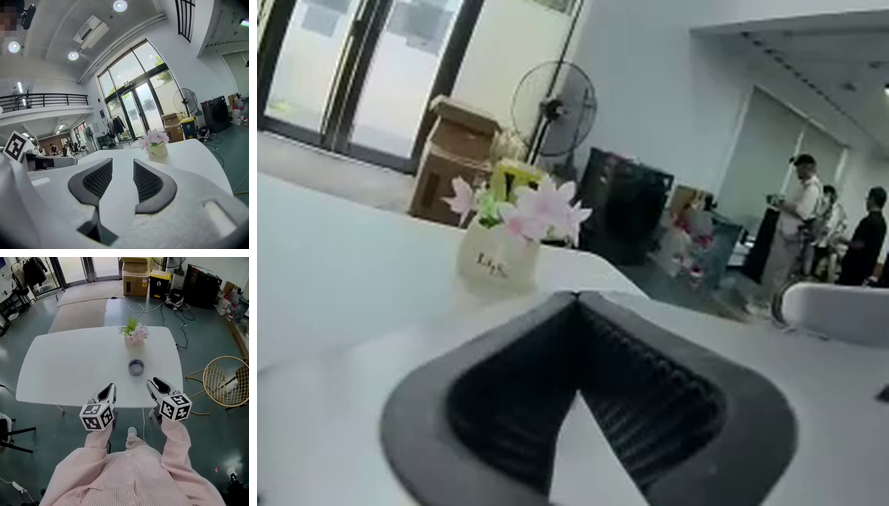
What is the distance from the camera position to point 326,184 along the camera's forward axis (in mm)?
2160

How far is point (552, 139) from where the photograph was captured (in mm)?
2978

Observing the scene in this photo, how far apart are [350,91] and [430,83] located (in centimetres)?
70.8

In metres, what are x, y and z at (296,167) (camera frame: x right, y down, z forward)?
(-2.087, -0.493, 2.141)

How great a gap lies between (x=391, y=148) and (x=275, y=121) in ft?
3.546

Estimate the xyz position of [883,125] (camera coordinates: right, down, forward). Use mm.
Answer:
(4969, -1583, 4104)

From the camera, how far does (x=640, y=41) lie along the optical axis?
2801 millimetres

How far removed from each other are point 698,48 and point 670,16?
489mm

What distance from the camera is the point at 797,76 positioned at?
3.717m

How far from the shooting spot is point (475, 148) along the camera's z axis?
252.9 cm

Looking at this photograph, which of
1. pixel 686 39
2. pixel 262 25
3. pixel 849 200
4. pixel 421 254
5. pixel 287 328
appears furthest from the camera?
pixel 849 200

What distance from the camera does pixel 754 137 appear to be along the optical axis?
3.935 meters

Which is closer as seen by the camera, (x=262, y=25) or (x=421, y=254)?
(x=421, y=254)

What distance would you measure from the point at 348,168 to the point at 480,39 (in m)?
1.618

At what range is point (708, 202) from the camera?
388.6 cm

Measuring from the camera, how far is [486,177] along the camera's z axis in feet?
7.771

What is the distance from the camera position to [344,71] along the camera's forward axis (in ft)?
7.535

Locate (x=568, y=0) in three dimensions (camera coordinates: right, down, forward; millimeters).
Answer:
(-46, -2350, 2647)

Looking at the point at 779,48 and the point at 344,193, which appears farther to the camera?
the point at 779,48

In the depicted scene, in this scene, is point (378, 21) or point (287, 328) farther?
point (378, 21)

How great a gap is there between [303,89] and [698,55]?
3886mm

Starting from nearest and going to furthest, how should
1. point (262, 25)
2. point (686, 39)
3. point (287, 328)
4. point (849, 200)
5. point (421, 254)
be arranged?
point (287, 328) → point (421, 254) → point (262, 25) → point (686, 39) → point (849, 200)

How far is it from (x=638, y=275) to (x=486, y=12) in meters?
2.686
